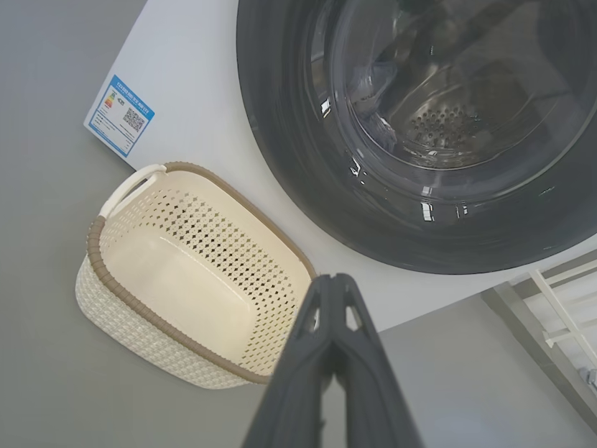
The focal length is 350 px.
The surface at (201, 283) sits 55.6 centimetres from the camera.
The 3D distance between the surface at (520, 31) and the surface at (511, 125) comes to 9.6 centimetres.
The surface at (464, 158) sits 40.0 centimetres from the camera.
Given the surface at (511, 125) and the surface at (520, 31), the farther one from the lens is the surface at (511, 125).
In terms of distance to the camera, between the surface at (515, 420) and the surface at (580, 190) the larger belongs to the surface at (515, 420).
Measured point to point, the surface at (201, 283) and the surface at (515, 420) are 111.7 centimetres apart.
